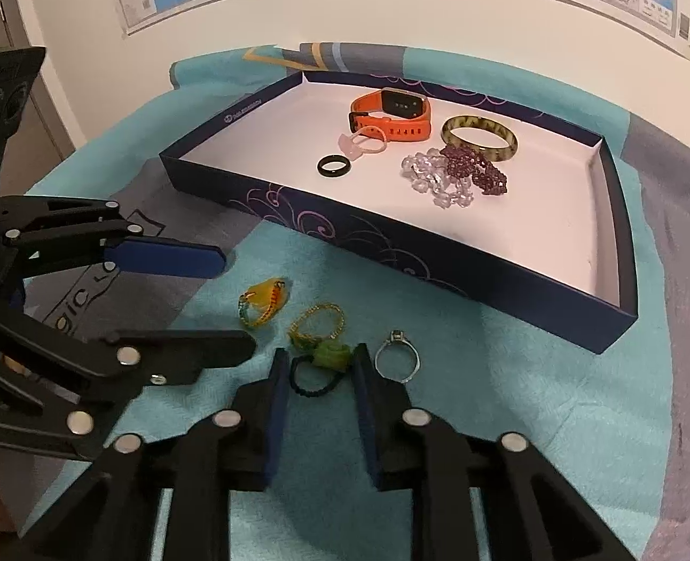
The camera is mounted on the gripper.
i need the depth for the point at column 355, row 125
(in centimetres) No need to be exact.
It's about 23 centimetres away.

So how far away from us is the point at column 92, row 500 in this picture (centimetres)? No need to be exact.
Around 4 centimetres.

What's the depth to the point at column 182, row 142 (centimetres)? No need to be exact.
Maybe 21 centimetres.

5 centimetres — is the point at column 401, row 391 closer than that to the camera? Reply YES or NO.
NO.

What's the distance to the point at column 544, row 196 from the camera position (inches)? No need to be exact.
Somewhere near 7 inches.

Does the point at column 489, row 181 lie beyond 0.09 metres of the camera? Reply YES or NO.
YES.

